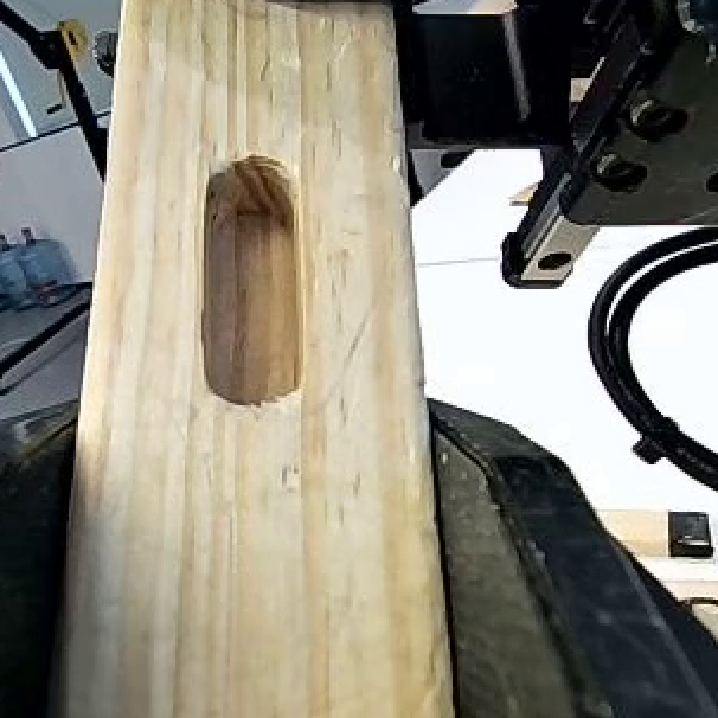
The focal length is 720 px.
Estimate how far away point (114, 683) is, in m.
0.070
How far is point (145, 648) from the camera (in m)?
0.071
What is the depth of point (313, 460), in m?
0.078
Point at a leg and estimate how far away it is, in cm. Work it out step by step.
Location: (268, 548)
Edges: (81, 418), (425, 418)
Size in pixels = 425 - 81 = 344 px
Physical size ≈ 3.8 cm
Distance from the camera = focal length * physical size / size in pixels = 720 * 3.8 / 344 = 8.0 cm
